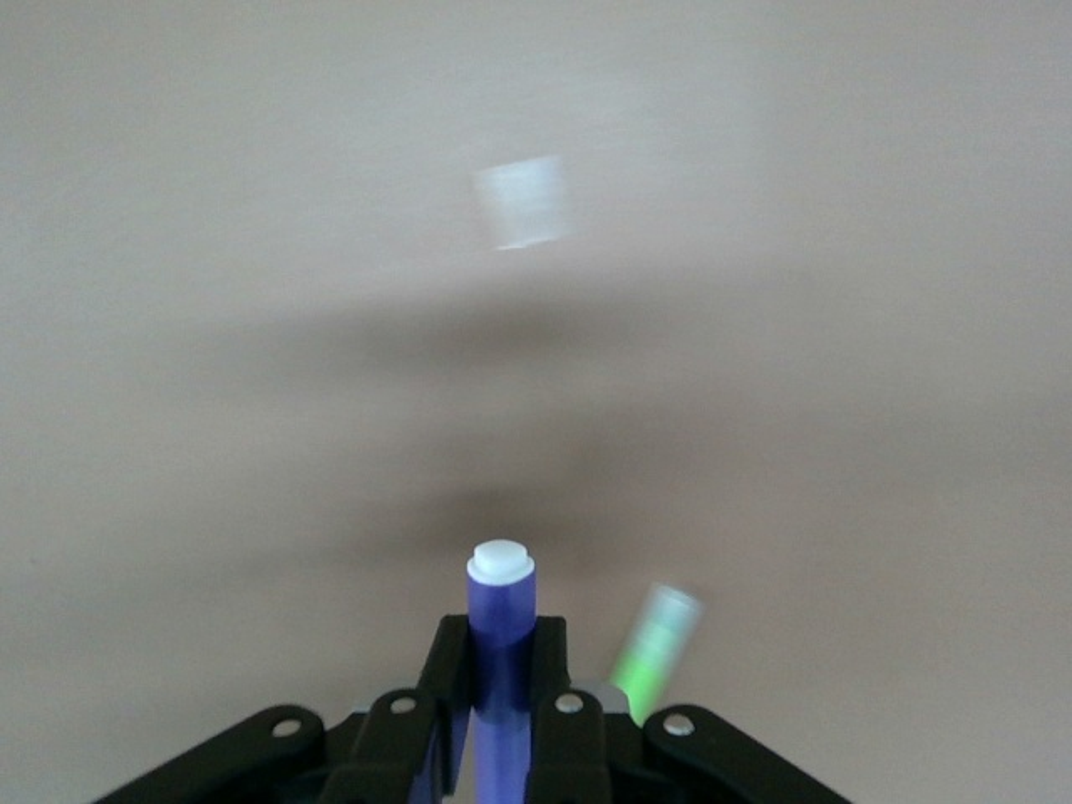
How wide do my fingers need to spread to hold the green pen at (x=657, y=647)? 2.5 cm
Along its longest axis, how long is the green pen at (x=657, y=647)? 5.8 cm
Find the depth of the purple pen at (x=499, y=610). 14.6 cm
